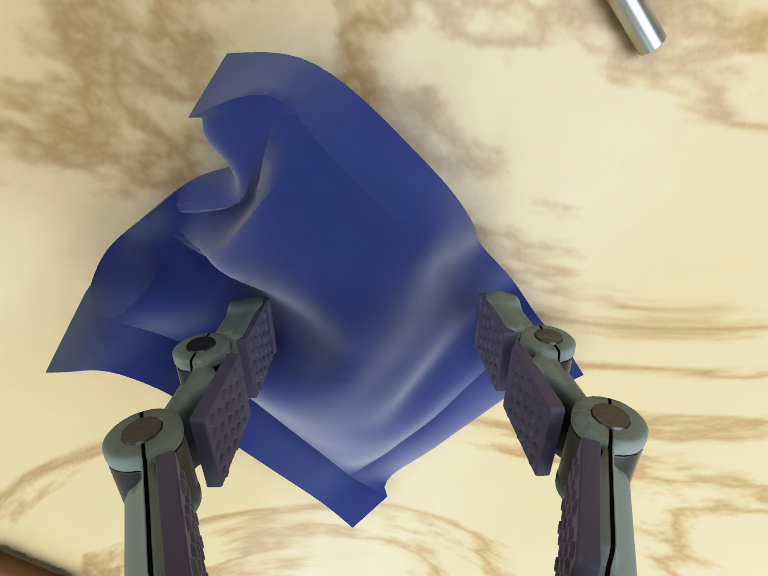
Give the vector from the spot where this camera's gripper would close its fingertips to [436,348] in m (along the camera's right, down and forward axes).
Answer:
(0.023, 0.006, 0.025)

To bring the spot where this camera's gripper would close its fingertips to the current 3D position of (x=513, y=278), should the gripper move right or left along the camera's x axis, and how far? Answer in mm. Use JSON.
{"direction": "right", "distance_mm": 55}

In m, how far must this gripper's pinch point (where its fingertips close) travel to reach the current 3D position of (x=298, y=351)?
0.03

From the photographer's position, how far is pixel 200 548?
3.21 inches

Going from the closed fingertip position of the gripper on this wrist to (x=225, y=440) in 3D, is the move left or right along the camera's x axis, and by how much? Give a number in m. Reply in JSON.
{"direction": "left", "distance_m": 0.036}

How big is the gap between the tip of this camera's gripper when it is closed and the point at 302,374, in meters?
0.03

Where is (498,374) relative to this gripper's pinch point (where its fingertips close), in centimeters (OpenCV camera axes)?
(3.8, 0.9, -1.0)

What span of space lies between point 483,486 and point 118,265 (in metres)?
0.20

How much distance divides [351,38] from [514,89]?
0.182ft

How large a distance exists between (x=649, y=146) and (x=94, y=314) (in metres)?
0.19

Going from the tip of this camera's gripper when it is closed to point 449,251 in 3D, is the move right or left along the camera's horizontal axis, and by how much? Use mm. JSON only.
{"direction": "right", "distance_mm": 24}

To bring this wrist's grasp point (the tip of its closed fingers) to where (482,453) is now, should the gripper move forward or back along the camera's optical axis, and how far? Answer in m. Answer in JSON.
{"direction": "forward", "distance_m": 0.071}

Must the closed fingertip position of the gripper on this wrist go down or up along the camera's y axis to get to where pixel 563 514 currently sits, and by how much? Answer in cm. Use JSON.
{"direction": "down", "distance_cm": 2.9}

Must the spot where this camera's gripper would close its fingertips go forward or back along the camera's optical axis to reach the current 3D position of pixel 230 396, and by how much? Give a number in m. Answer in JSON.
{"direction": "back", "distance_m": 0.032}

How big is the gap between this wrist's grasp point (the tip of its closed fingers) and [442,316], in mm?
30

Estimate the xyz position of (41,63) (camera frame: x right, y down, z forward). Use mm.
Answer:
(-106, -70, 129)

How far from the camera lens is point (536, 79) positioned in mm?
136

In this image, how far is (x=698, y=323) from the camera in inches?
7.12

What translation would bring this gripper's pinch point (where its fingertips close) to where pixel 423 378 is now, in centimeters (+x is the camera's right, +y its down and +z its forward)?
(1.9, 2.0, 3.5)

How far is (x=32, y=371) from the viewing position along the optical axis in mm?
177
